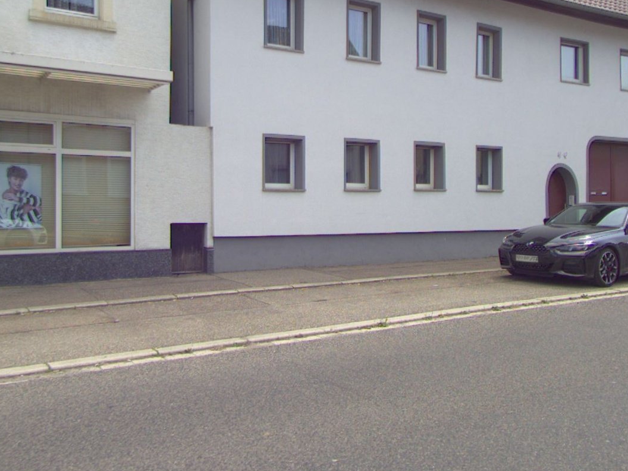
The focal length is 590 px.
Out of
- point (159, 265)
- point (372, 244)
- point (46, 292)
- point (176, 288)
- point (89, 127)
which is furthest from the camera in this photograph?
point (372, 244)

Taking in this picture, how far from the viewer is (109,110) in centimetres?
924

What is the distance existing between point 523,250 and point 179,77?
7069mm

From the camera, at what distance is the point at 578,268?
10.5 m

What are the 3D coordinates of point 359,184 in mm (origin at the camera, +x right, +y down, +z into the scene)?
(930, -1026, 12364)

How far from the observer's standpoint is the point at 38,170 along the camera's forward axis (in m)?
8.87

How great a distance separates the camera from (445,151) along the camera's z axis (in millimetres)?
13586

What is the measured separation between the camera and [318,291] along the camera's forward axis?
29.3ft

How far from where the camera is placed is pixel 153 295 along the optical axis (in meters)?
8.17

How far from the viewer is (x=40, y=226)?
8.88 meters

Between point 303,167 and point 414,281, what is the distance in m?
3.08

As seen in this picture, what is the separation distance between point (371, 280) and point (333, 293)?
1545 mm

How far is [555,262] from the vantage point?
10.6 m

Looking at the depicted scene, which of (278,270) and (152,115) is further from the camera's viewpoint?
(278,270)

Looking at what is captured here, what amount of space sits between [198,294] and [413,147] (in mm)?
7526

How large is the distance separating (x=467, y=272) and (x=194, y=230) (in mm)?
5112

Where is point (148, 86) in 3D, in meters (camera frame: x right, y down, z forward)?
(-2.80, -2.41, 9.55)

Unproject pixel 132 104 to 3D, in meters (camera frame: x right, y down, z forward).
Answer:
(-3.04, -2.11, 9.50)

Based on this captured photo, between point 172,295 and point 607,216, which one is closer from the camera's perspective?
point 172,295

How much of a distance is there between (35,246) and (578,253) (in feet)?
29.0

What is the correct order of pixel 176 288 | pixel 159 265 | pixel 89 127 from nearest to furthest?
pixel 176 288 < pixel 89 127 < pixel 159 265

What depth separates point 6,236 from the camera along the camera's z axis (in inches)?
338

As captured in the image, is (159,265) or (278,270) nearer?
(159,265)
